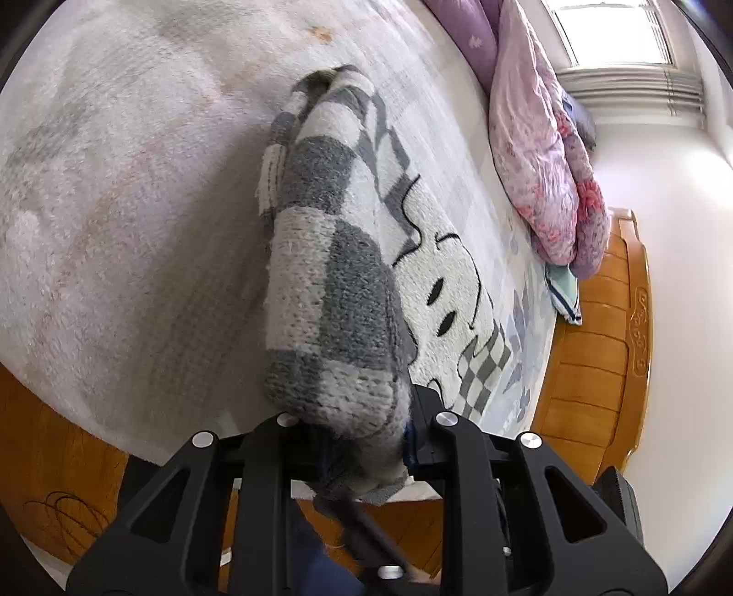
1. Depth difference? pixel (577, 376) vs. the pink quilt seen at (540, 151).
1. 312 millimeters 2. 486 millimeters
2.
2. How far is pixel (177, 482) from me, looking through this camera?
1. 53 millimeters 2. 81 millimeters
1.
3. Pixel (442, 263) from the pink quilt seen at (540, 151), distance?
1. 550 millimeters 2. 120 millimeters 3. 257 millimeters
1.
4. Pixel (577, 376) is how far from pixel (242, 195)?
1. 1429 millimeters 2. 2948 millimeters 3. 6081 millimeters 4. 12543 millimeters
1.
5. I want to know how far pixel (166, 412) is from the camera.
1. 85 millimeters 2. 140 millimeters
2.
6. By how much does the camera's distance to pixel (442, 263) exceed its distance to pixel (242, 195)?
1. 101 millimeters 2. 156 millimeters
1.
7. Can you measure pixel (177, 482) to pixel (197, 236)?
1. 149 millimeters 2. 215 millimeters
1.
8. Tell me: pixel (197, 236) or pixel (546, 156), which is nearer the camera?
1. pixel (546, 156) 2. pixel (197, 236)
2.
